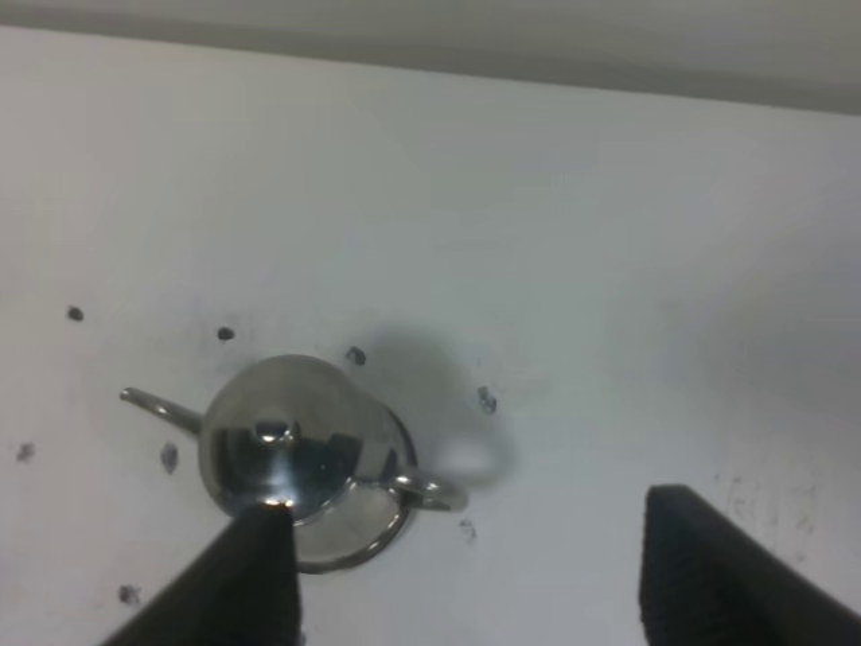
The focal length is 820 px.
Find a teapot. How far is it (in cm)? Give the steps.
Position in the image: (289, 451)
Edge pixels: (224, 511), (360, 388)
Size in pixels = √((360 − 224)² + (511 − 388)²) = 183 px
True size ≈ 7.2 cm
Depth = focal length × true size ÷ size in pixels = 820 × 7.2 ÷ 183 = 32.3 cm
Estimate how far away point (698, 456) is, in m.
0.406
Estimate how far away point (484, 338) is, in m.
0.441
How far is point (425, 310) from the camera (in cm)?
45.1
